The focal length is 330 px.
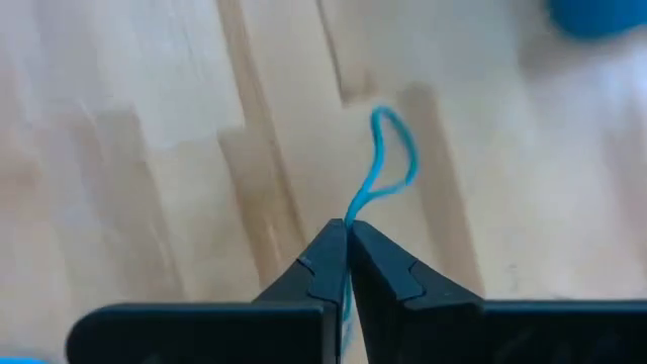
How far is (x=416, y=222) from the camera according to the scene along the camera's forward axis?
0.500 ft

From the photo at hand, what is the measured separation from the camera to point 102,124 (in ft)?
0.457

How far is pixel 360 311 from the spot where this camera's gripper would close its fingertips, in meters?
0.026

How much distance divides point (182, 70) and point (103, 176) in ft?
0.185

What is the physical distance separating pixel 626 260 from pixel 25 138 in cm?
28.2

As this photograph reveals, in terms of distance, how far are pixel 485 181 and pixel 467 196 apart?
0.038 feet

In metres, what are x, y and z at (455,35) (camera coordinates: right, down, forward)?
(0.063, -0.068, 0.155)

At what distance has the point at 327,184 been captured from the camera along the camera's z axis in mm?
148

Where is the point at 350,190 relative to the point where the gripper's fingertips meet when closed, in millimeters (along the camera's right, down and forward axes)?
(2, -14, 40)

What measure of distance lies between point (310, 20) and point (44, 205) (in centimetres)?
13.9

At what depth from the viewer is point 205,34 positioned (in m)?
0.144

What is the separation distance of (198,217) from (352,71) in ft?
0.310

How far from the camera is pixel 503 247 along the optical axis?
15.7cm

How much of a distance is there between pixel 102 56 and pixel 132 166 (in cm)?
4.9

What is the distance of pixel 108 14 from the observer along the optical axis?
0.459ft

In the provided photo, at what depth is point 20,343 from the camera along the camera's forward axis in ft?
0.443

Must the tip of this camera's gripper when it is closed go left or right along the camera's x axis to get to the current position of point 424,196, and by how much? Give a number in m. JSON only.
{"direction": "right", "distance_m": 0.037}

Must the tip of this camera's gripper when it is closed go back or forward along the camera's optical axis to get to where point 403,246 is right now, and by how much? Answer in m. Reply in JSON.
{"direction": "forward", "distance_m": 0.043}

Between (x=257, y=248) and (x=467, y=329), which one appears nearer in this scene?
(x=467, y=329)

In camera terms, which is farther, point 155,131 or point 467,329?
point 155,131

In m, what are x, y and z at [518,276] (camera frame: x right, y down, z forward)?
(0.094, 0.046, 0.157)

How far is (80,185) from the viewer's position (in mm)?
138

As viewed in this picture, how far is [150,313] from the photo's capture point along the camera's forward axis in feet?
0.111

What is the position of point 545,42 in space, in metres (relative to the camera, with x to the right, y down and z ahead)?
(0.109, -0.067, 0.160)
